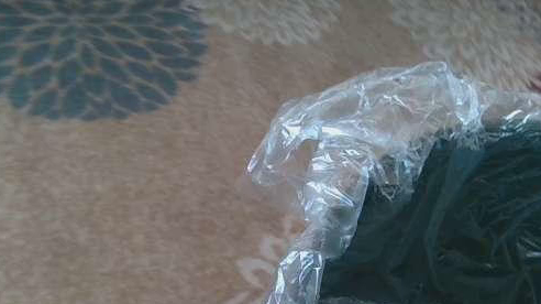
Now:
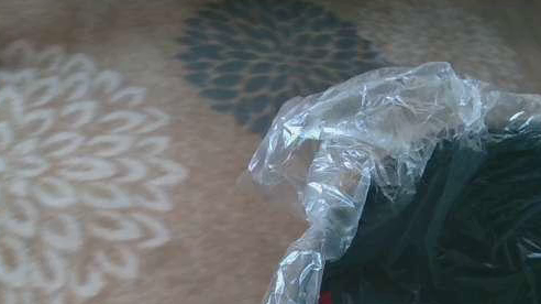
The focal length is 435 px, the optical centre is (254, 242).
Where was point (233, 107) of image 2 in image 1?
[7, 87]
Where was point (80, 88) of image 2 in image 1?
out of view
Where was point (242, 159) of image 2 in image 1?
[24, 148]
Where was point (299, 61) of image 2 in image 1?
[88, 19]
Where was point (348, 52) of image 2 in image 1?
[146, 2]
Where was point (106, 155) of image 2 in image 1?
out of view
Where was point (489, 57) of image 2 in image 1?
out of view
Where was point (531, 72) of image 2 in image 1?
[351, 0]
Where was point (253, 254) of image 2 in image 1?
[44, 259]
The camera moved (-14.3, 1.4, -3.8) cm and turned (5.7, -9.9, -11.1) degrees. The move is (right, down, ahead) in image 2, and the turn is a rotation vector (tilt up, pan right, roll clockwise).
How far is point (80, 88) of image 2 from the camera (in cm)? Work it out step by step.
Same point in image 1: out of view, so can't triangulate
Depth ≈ 59.3 cm
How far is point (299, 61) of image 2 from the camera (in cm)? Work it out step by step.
Same point in image 1: (88, 19)
Lens distortion: small
With the camera's turn undone = (88, 19) rotated by (-5.7, 9.9, 11.1) degrees = (212, 60)
Disparity in x = 212 − 299 = -87 px
Pixels from centre = 212 − 254 = -42 px
Depth = (focal length × move right − pixels from centre × move ahead) / disparity = (435 × (-14.3) − (-42) × (-3.8)) / (-87) = (-6220.5 − 159.6) / (-87) = -6380.1 / (-87) = 73.3 cm
